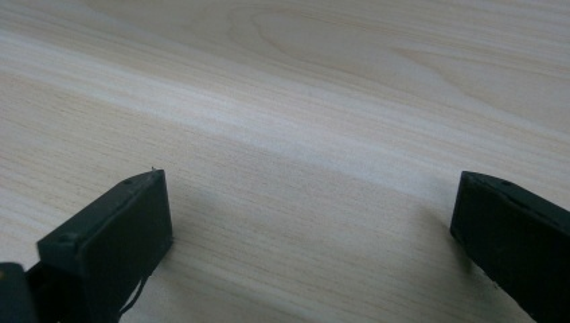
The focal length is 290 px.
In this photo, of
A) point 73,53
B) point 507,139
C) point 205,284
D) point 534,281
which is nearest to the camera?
point 534,281

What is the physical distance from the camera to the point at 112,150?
111 millimetres

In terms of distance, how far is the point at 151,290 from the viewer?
0.09m

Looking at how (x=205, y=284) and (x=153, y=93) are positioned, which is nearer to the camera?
(x=205, y=284)

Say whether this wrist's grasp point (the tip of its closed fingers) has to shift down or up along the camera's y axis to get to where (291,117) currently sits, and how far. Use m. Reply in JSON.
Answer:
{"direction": "up", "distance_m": 0.026}

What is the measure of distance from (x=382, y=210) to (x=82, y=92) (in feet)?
0.43

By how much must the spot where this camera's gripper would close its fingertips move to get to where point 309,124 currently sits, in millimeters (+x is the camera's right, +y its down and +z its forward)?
(1, -23, 4)

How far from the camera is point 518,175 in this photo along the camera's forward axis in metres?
0.11

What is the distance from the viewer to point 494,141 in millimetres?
113

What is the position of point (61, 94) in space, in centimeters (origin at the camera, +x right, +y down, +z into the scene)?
(-9.5, -2.9, 12.3)

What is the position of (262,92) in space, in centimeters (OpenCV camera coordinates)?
(-0.9, -3.0, 12.4)

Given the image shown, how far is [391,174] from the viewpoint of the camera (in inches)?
4.20

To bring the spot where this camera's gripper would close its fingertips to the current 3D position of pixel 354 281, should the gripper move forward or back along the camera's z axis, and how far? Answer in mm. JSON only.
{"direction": "back", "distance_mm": 22}

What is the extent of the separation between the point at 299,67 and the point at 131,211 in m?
0.09

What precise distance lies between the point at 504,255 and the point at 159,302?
95mm

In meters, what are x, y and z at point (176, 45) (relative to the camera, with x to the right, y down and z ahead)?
(-0.050, -0.055, 0.137)

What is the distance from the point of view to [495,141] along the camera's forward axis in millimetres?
113

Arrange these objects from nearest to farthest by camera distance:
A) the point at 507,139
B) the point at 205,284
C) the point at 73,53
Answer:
the point at 205,284 < the point at 507,139 < the point at 73,53

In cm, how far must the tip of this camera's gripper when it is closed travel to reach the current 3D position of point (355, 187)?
1.8

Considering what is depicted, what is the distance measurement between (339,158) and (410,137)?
30 millimetres

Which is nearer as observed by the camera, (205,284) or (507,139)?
(205,284)

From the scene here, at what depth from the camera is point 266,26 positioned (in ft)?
0.47

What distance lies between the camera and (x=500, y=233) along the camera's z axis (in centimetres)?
7.1

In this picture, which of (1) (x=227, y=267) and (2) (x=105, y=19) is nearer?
(1) (x=227, y=267)

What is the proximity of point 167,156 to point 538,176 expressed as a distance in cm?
13.8

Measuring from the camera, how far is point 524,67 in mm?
130

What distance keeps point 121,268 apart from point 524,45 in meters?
0.18
